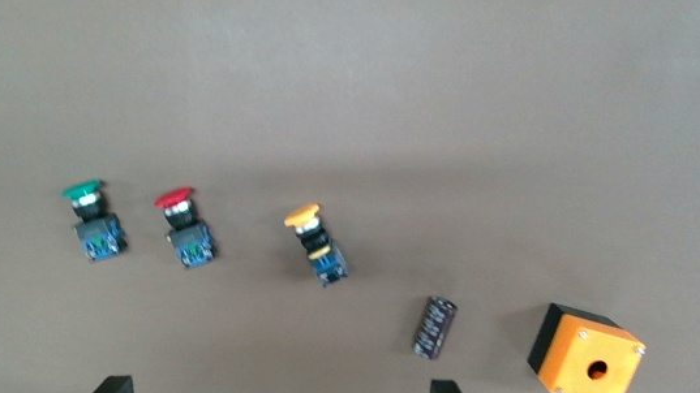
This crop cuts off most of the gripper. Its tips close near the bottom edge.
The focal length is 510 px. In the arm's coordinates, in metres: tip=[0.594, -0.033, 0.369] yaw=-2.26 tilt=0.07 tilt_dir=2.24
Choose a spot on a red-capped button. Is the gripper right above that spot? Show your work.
Red-capped button: pixel (170, 199)
Where the gripper would land: (310, 204)
Gap right in the image ~ -0.138 m
Gap up in the image ~ 0.008 m
Image right, in the arm's axes = (cos(yaw), sin(yaw)) = (cos(-2.26), sin(-2.26)) = (-0.636, -0.772)
Image up, in the arm's axes = (-sin(yaw), cos(yaw)) = (0.772, -0.636)
Move = gap right * image right + gap up * image up = -0.138 * (-0.636, -0.772) + 0.008 * (0.772, -0.636) = (0.094, 0.101) m
Target = tip + move = (0.594, -0.033) + (0.094, 0.101) = (0.688, 0.068) m
Length of the move = sqrt(0.094**2 + 0.101**2) = 0.138 m
Lined up (within 0.02 m)? 0.138 >= 0.02, so no
